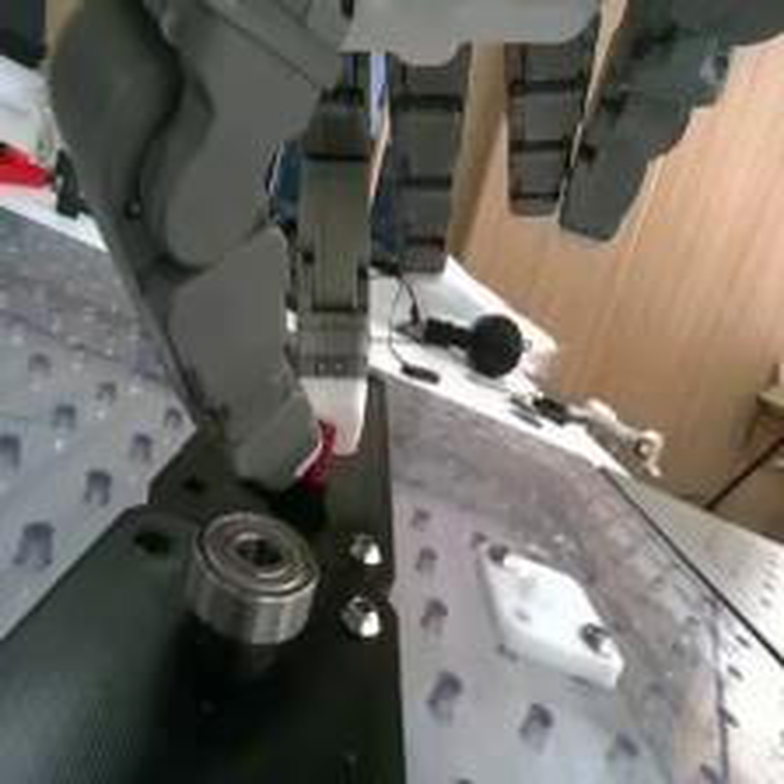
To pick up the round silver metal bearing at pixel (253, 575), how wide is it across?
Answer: 2.2 cm
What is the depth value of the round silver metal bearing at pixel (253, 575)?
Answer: The depth is 8.5 cm.
